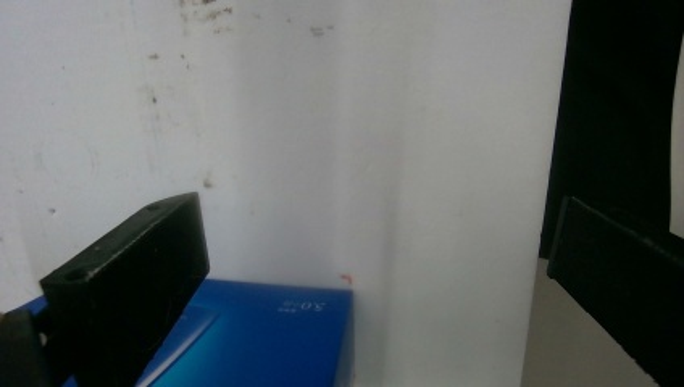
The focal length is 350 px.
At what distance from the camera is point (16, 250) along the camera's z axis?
0.328 meters

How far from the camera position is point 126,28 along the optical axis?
0.259m

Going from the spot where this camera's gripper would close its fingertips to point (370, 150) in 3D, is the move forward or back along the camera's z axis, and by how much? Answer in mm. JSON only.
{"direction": "forward", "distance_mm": 144}

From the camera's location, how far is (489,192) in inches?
9.98

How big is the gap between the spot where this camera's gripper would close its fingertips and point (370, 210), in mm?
156

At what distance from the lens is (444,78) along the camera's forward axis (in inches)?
9.37

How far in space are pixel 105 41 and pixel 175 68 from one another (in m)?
0.058

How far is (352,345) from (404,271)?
0.078 m

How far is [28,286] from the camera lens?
13.29 inches

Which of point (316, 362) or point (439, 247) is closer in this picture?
point (316, 362)

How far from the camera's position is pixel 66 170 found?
11.70 inches

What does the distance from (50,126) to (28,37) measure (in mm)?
68

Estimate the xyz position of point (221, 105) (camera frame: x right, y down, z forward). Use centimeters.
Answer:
(-9.1, -6.7, 26.4)

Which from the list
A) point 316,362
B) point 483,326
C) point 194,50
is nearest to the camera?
point 316,362

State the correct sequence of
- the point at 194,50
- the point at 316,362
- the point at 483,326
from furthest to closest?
the point at 483,326, the point at 194,50, the point at 316,362

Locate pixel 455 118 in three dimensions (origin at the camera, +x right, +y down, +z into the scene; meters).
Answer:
(0.079, -0.053, 0.244)

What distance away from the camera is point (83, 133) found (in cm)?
28.6

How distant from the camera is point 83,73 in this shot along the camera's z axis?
0.272m

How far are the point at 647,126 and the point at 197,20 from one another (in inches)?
14.57

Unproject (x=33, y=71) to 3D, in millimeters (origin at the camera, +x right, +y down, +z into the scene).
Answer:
(-247, -98, 278)

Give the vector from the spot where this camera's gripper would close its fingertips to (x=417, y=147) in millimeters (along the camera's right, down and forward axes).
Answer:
(44, -41, 139)

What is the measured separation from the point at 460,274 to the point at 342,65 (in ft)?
0.593

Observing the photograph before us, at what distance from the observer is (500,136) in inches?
9.55

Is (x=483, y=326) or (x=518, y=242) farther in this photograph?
(x=483, y=326)

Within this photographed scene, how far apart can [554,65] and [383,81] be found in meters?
0.111

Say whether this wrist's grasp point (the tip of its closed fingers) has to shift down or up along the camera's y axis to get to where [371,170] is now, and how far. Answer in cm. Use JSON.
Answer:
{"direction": "up", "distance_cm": 2.5}
